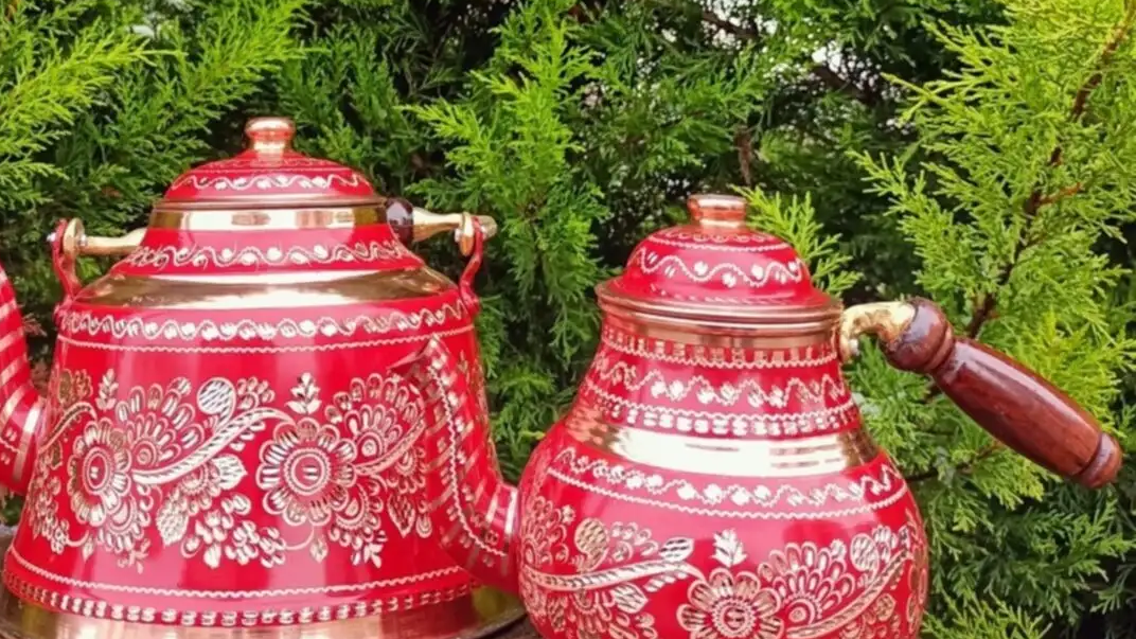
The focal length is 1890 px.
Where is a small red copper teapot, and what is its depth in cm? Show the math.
Location: (728, 489)
Opposite edges: (460, 557), (1071, 403)
Size in pixels = √((1071 - 460)² + (557 - 403)²) = 630 px
Actual size ≈ 21.1 cm
Depth = focal length × actual size / size in pixels = 1890 × 21.1 / 630 = 63.3 cm
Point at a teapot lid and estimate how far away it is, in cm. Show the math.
Location: (719, 273)
Opposite edges: (625, 264), (837, 303)
Size in pixels = √((837 - 625)² + (303 - 264)²) = 216 px
Actual size ≈ 7.4 cm
Depth = focal length × actual size / size in pixels = 1890 × 7.4 / 216 = 64.8 cm
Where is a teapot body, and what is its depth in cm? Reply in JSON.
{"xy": [244, 439], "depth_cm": 68.2}
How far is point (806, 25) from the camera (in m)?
0.887
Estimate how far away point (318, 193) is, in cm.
74.0
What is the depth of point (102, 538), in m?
0.697
